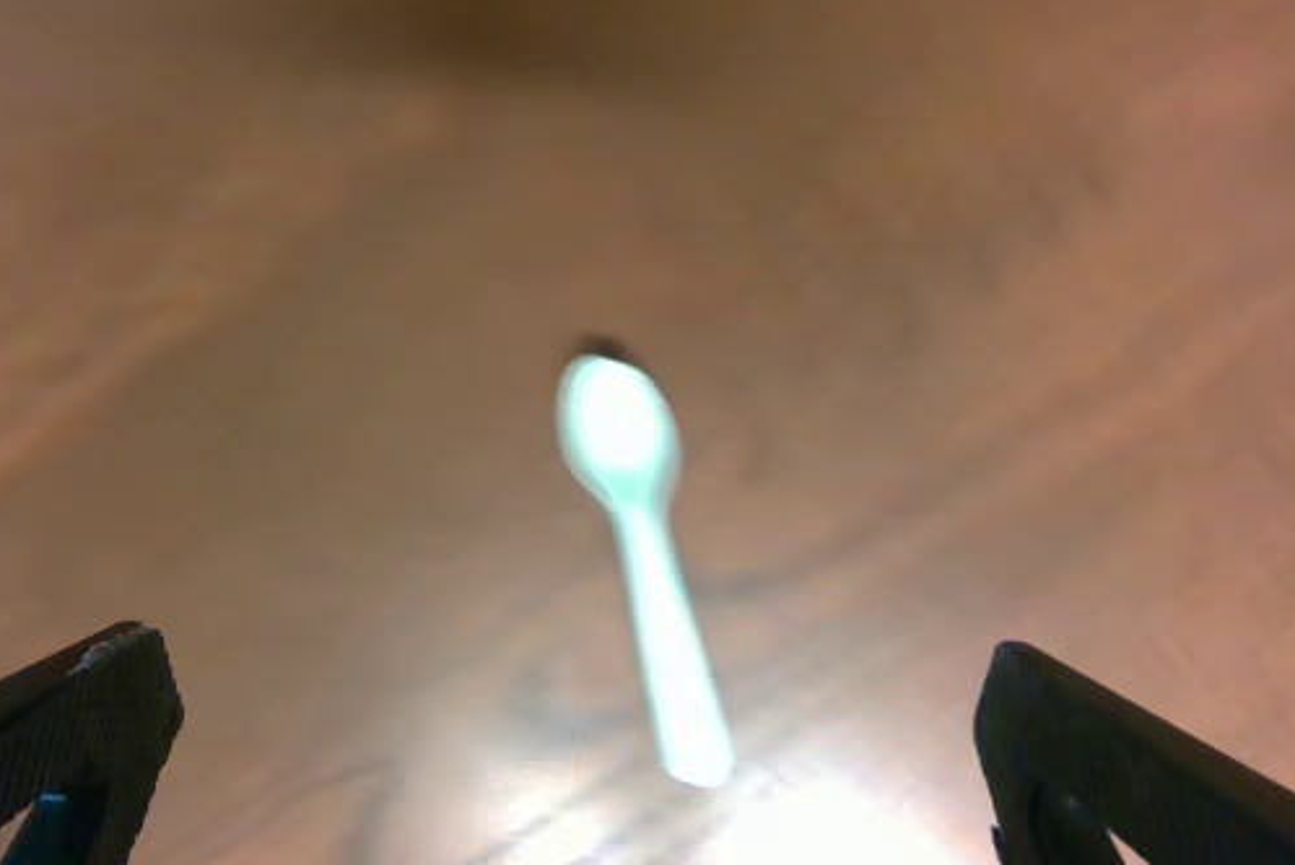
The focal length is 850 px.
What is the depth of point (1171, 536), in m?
0.30
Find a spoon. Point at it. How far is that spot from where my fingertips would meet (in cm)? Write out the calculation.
Where the fingertips would meet: pixel (561, 703), depth: about 9.5 cm
Spoon: pixel (618, 440), depth: about 30.9 cm
Forward = object depth - fingertip depth = 30.9 - 9.5 = 21.4 cm
Right of the fingertips: about 2.0 cm
Down from the fingertips: about -1.8 cm
Total distance = sqrt(forward^2 + right^2 + down^2) = sqrt(21.4^2 + 2.0^2 + (-1.8)^2) = 21.6 cm
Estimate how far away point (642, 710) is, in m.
0.31
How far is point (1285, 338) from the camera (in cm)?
30.0
